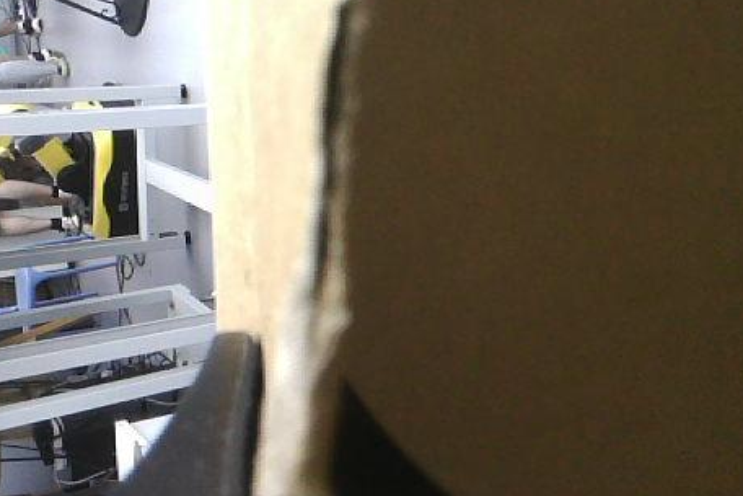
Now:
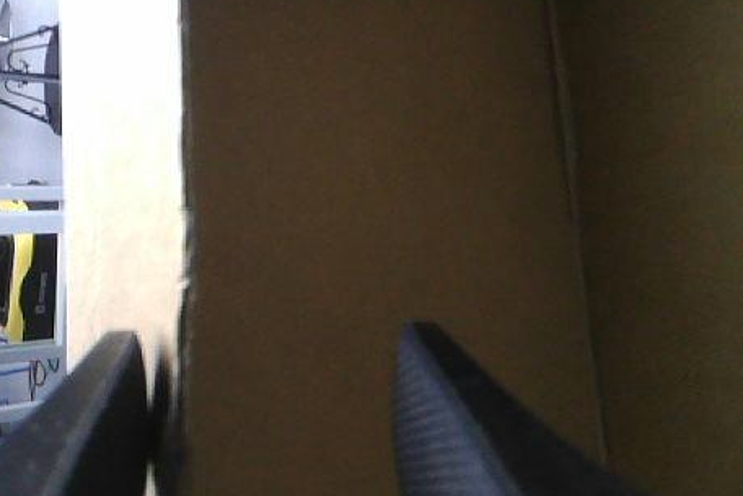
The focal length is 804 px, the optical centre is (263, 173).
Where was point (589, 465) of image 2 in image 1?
on the gripper
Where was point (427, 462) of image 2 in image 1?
on the gripper
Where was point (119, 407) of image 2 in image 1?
on the gripper
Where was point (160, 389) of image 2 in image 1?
moved
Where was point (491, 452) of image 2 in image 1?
on the gripper
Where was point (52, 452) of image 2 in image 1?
on the gripper
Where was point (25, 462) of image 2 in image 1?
on the gripper
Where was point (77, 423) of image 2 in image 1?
on the gripper
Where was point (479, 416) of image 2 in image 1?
on the gripper
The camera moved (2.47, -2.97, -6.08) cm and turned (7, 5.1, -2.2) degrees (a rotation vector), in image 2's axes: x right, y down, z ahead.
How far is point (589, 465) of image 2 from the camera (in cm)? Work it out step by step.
In image 1: it moves with the camera, so can't triangulate
Depth by eye ≈ 8.0 cm
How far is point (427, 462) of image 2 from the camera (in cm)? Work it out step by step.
In image 1: it moves with the camera, so can't triangulate
Depth by eye ≈ 9.9 cm
